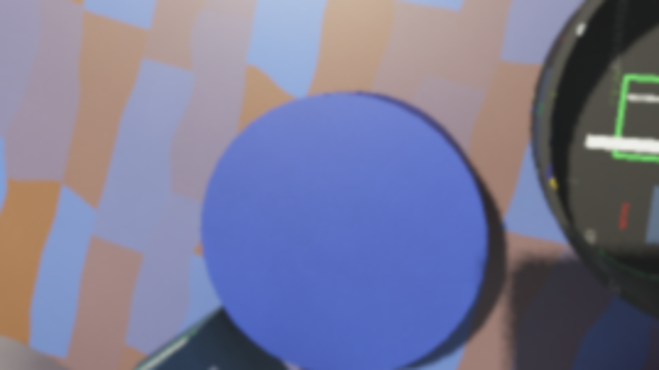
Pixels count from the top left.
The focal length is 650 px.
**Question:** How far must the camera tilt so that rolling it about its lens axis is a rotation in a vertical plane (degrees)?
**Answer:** 75

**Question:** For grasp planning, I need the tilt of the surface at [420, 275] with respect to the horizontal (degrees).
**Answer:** 0

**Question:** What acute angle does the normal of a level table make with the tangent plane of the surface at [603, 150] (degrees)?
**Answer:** 90

